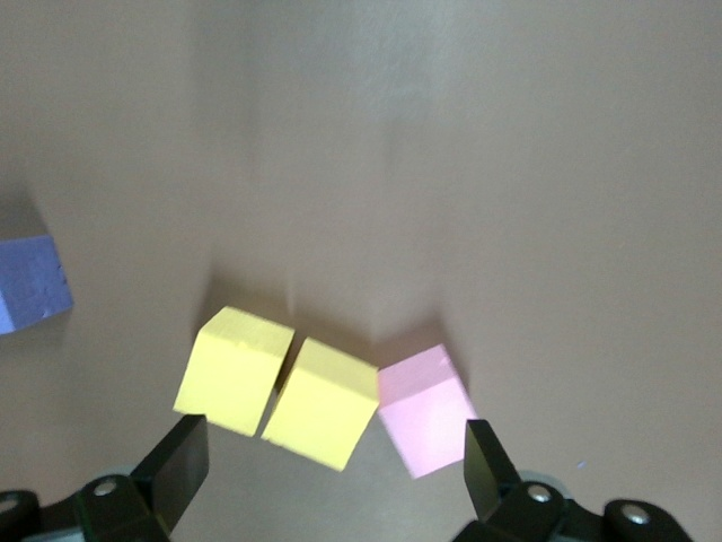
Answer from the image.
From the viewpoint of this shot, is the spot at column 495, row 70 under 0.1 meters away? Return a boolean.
False
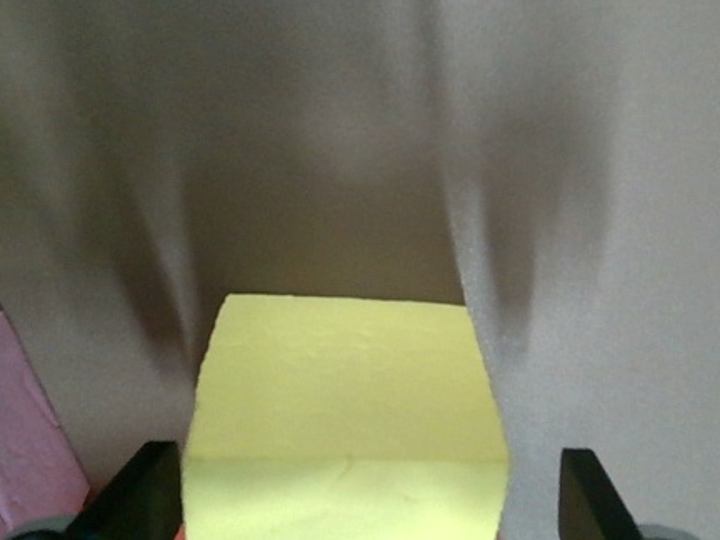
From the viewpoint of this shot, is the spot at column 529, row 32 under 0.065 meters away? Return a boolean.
False
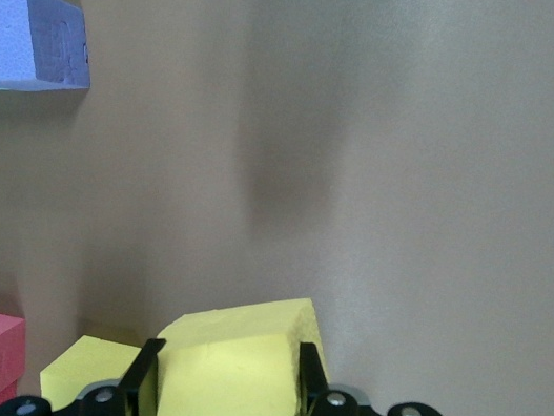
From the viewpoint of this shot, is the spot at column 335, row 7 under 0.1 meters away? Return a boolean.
False
